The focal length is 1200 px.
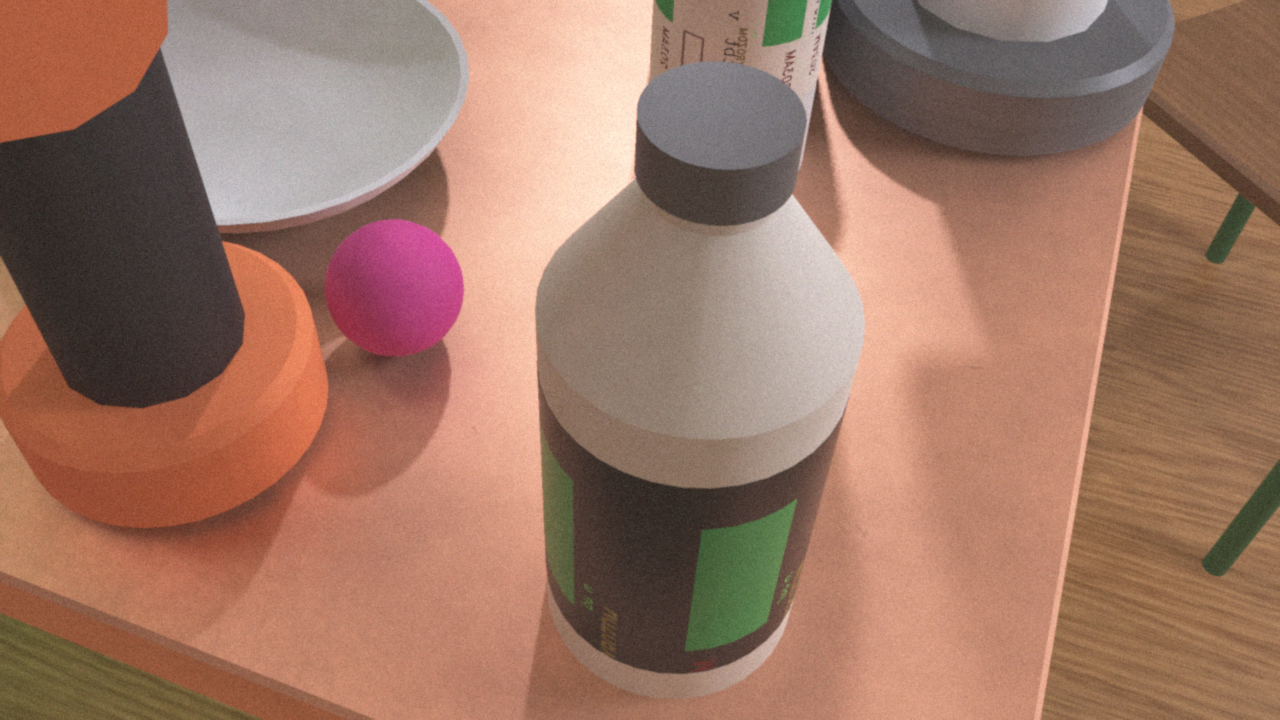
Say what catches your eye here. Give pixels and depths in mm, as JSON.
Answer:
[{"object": "bowl", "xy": [310, 100], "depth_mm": 463}, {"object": "bottle", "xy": [691, 391], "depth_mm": 225}]

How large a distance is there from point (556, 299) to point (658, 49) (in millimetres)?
197

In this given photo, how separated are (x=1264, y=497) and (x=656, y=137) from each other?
1.273 meters

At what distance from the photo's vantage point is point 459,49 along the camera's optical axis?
1.458 feet

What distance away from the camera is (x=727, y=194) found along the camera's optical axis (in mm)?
206

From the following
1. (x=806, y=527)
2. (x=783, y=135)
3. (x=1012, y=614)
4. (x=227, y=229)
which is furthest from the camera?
(x=227, y=229)

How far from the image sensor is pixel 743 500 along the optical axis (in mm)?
246

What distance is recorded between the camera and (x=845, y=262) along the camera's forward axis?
1.387 ft

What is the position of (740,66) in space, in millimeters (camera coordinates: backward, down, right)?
(-221, -54, 18)

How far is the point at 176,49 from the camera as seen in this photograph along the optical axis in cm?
46.6

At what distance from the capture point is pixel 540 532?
1.139 ft

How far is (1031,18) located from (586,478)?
28.9 centimetres

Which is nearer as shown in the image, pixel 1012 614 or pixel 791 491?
pixel 791 491

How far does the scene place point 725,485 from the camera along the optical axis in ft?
0.790

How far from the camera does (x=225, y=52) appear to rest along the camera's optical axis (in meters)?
0.473

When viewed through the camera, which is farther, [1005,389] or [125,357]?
[1005,389]

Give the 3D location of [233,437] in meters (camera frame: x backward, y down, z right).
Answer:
(-0.326, 0.021, -0.110)

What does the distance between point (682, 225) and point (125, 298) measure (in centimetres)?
15.7
